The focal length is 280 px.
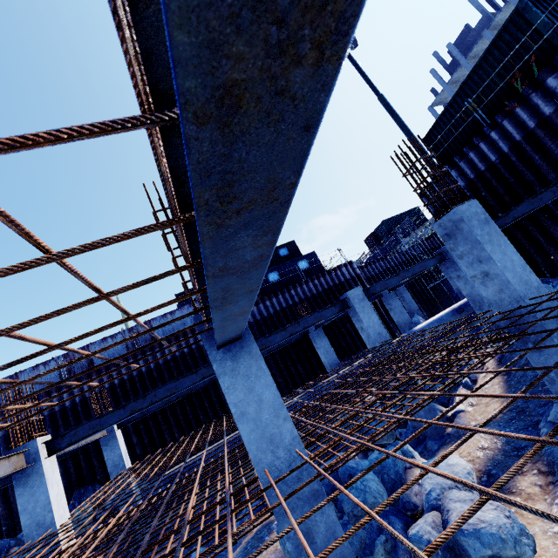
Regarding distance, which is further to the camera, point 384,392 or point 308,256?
point 308,256

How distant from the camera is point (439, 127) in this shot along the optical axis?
13.9 m

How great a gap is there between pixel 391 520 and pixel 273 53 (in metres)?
6.82

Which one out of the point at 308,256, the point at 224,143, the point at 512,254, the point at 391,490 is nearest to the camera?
the point at 224,143

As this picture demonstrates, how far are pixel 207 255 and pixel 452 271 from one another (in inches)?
503

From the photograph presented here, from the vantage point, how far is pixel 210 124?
531 millimetres

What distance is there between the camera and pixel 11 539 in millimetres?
12133

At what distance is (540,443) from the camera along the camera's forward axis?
1512mm

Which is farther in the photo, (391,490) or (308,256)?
(308,256)

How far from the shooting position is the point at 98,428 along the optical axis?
730 cm

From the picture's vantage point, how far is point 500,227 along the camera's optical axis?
9.52m

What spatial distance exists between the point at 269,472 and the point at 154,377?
15.4 m

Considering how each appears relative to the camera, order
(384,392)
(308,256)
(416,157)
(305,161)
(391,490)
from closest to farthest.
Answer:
(305,161), (384,392), (416,157), (391,490), (308,256)

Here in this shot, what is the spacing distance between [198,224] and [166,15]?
1.64 feet

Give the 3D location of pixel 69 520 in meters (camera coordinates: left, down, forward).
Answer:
(4.64, 5.35, 6.17)

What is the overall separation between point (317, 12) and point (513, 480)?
301 inches

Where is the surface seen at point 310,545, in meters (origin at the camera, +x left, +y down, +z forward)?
(-0.34, 2.84, 2.97)

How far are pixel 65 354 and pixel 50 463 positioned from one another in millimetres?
13802

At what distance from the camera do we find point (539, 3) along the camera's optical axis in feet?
30.9

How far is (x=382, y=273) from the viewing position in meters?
26.6

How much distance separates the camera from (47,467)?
266 inches

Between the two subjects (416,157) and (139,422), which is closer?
(416,157)

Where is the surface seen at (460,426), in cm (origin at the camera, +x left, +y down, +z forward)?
(-131, 107, 201)
